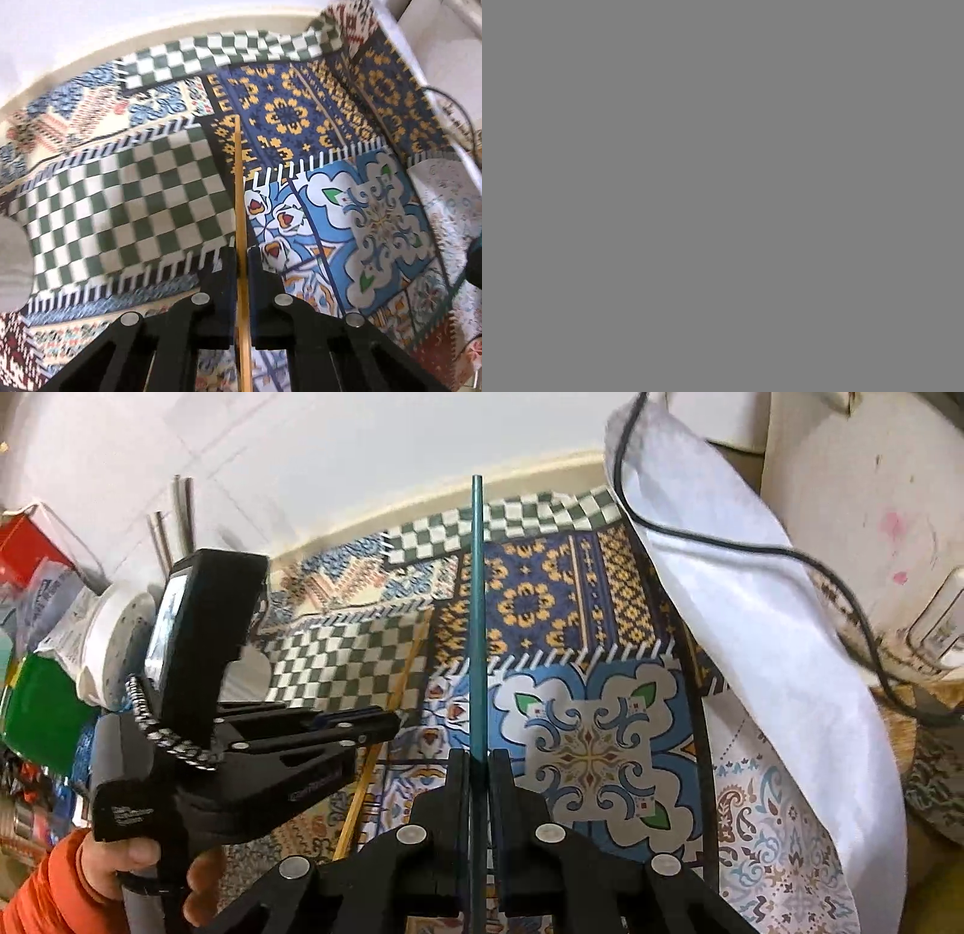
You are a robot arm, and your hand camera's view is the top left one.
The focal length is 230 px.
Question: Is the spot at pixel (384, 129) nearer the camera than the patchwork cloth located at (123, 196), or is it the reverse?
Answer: the patchwork cloth located at (123, 196)

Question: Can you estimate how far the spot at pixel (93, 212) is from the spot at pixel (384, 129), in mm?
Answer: 287 mm

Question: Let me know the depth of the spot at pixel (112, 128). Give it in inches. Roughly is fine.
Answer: 7 in

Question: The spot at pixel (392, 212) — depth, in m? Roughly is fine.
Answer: 0.18 m

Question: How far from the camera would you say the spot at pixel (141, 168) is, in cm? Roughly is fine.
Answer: 16 cm

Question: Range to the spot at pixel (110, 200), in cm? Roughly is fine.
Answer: 15 cm

